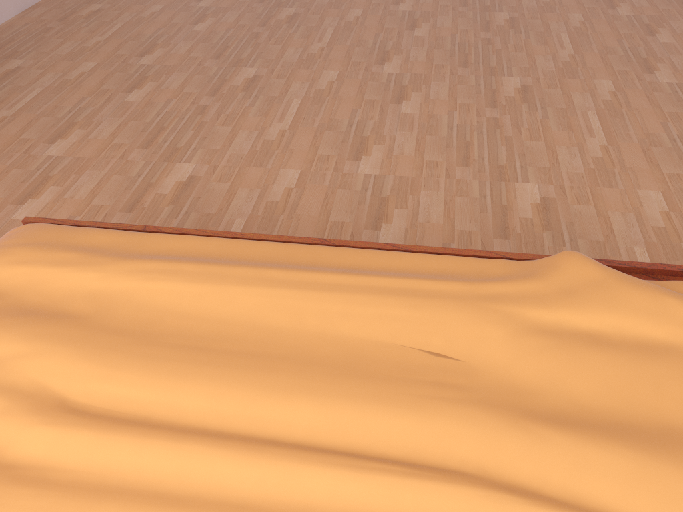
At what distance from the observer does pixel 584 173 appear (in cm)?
191

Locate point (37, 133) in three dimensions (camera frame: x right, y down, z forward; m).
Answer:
(-1.15, -0.46, 2.23)

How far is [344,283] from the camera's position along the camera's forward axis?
3.48ft

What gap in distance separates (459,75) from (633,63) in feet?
2.51

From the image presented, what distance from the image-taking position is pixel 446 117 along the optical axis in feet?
7.32

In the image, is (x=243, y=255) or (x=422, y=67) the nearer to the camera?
(x=243, y=255)

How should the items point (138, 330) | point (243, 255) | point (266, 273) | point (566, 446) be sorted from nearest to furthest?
point (566, 446), point (138, 330), point (266, 273), point (243, 255)

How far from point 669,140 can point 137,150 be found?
187 cm

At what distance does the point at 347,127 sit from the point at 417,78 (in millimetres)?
508

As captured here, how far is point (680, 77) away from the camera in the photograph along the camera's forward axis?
2.43 metres

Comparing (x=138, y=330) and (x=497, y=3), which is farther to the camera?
(x=497, y=3)

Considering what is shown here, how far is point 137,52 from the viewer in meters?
2.82

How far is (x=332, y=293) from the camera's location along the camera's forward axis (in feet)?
3.41

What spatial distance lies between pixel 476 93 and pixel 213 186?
3.76 feet

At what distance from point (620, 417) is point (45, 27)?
3350 mm

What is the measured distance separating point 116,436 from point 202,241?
48cm

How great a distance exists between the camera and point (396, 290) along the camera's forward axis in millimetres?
1044

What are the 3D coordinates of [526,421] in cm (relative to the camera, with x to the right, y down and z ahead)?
(26, 23, 82)

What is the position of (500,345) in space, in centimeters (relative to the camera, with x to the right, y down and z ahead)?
(25, 14, 95)

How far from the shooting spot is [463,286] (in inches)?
41.3

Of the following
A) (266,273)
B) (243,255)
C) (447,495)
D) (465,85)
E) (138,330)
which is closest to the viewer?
(447,495)

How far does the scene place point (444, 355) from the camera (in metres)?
0.94

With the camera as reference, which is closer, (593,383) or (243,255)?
(593,383)
